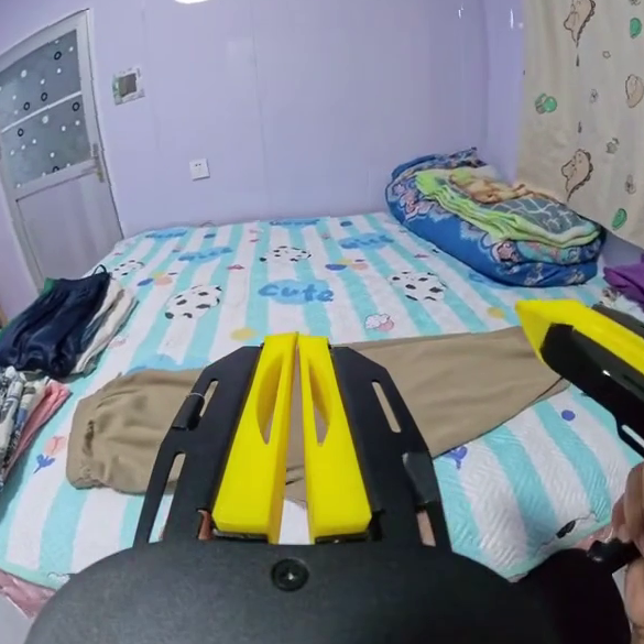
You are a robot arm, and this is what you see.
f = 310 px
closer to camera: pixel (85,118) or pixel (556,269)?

pixel (556,269)

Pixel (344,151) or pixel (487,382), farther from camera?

pixel (344,151)

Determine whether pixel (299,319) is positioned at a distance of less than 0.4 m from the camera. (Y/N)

N

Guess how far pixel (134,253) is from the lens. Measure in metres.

1.37 m

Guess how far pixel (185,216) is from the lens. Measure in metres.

1.67 m

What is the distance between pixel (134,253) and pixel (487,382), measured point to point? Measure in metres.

1.57 m

